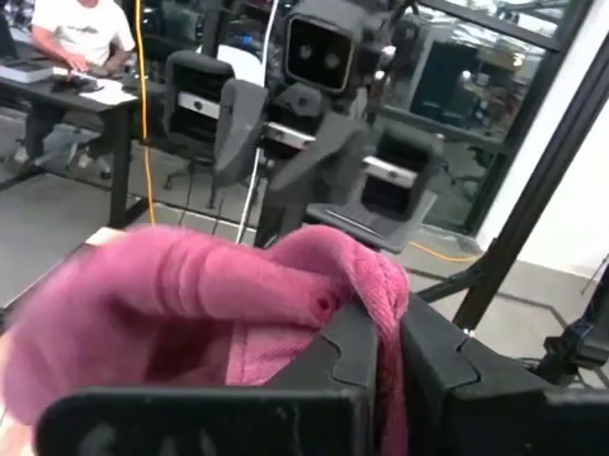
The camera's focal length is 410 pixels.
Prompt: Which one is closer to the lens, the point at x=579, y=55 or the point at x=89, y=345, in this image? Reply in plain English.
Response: From the camera's viewpoint, the closer of the point at x=579, y=55 and the point at x=89, y=345 is the point at x=89, y=345.

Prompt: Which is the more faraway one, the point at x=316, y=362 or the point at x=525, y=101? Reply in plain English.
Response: Comparing the point at x=525, y=101 and the point at x=316, y=362, the more distant object is the point at x=525, y=101.

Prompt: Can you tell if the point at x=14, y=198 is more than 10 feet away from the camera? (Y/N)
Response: N

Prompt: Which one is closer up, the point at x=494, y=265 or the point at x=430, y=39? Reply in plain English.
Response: Of the point at x=494, y=265 and the point at x=430, y=39, the one in front from the camera's view is the point at x=494, y=265.

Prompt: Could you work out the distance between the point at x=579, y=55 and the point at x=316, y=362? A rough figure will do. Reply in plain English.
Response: Taking depth into account, the point at x=579, y=55 and the point at x=316, y=362 are 13 feet apart.

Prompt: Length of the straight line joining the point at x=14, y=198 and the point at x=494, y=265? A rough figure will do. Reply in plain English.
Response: The vector from the point at x=14, y=198 to the point at x=494, y=265 has a length of 9 feet.

